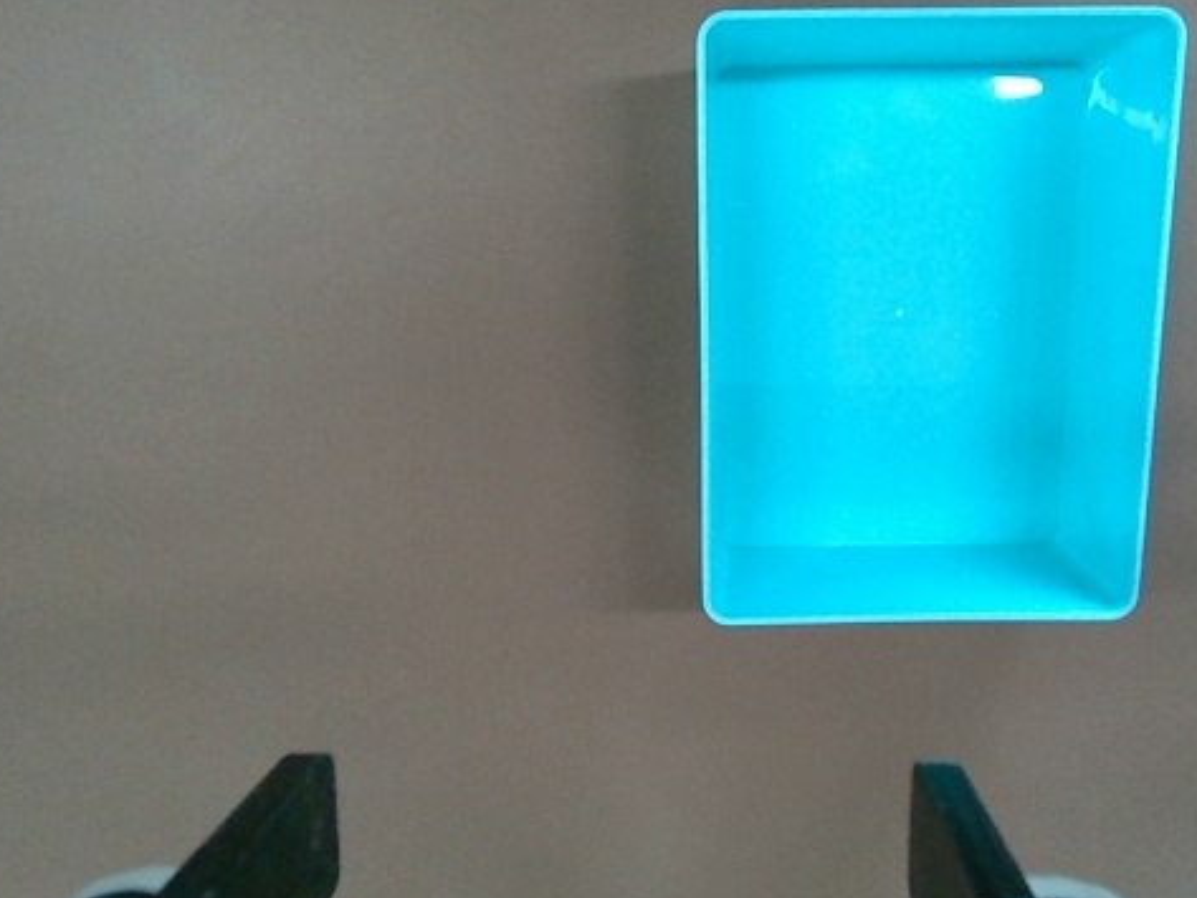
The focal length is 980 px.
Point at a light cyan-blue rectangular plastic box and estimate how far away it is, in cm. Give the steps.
Location: (940, 183)
Endpoints: (701, 318), (1161, 314)
Apparent span = √((1161 - 701)² + (318 - 314)²) = 460 px
Real span ≈ 25.9 cm
Depth = focal length × real span / apparent span = 980 × 25.9 / 460 = 55.2 cm
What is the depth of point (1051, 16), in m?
0.471
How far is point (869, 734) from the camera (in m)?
0.665
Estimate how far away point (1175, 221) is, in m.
0.594
